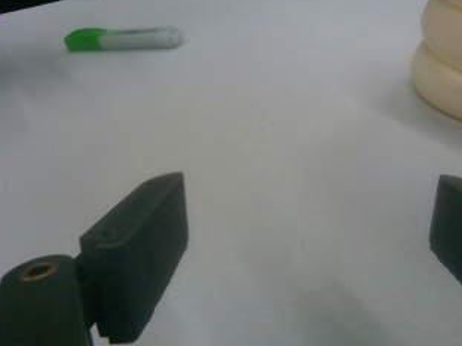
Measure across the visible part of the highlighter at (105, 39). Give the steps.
True size ≈ 12.2 cm
Opposite edges: (64, 40), (181, 38)
Size in the image = √((181 − 64)² + (40 − 38)²) = 117 px
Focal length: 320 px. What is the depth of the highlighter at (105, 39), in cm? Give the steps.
Distance from the camera = focal length × true size ÷ size in the image = 320 × 12.2 ÷ 117 = 33.4 cm
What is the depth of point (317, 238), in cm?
16.8
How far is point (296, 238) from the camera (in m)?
0.17
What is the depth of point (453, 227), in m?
0.09
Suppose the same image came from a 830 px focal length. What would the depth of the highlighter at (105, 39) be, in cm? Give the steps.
Distance from the camera = focal length × true size ÷ size in the image = 830 × 12.2 ÷ 117 = 86.5 cm
